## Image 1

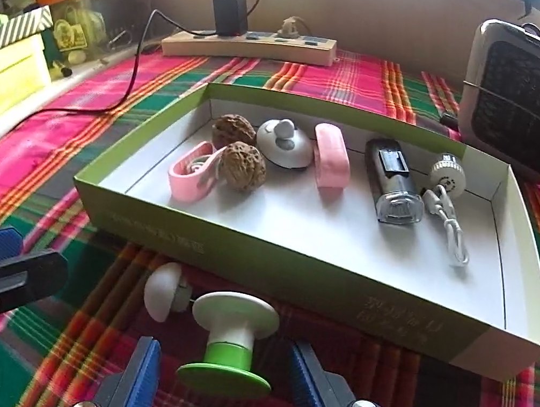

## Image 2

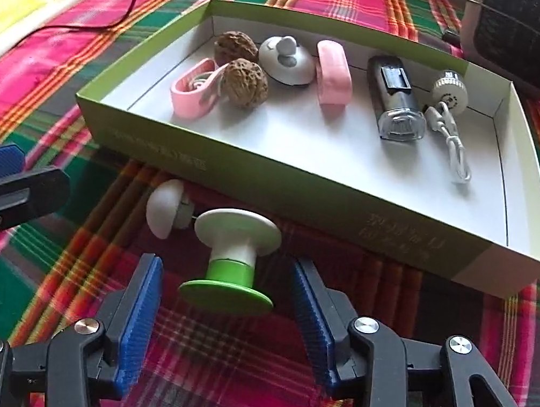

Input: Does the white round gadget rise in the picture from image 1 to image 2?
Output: Yes
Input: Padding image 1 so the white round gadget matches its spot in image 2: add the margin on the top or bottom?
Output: Bottom
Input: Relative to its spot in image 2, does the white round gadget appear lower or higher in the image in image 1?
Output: Lower
